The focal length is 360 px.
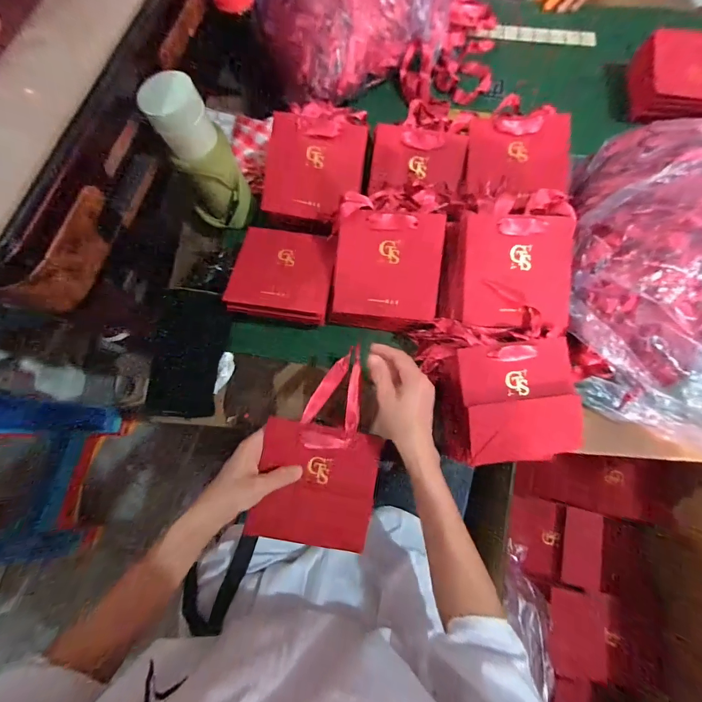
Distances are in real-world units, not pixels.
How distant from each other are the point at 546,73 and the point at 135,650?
1.086 m

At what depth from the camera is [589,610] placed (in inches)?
25.70

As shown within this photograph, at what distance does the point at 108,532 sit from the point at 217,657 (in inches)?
38.54

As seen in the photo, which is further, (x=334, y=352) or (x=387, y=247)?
(x=334, y=352)

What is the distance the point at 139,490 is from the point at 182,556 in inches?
33.26

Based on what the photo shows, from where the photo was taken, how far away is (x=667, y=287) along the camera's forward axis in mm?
410

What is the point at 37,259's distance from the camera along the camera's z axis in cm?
35.7

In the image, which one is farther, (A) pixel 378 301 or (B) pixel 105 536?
(B) pixel 105 536

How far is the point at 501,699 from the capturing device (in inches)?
11.76

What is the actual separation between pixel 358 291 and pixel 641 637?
741 mm

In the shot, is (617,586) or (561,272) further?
(617,586)

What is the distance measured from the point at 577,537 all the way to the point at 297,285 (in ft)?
2.326

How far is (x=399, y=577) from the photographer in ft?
1.613

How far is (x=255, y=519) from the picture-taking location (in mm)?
408

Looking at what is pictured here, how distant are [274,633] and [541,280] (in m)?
0.503

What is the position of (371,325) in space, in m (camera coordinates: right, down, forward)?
(0.029, -0.036, 0.499)

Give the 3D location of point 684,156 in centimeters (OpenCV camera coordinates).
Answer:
(43.0, -25.0, 45.9)

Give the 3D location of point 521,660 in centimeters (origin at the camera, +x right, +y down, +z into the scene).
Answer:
(16.4, 29.7, 34.2)

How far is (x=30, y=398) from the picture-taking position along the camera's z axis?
78.2 centimetres

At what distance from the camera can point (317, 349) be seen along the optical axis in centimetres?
53.8

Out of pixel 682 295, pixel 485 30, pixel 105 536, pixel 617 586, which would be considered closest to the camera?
pixel 682 295

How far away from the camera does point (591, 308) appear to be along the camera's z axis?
18.21 inches

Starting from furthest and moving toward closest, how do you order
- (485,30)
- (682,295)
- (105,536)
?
1. (105,536)
2. (485,30)
3. (682,295)
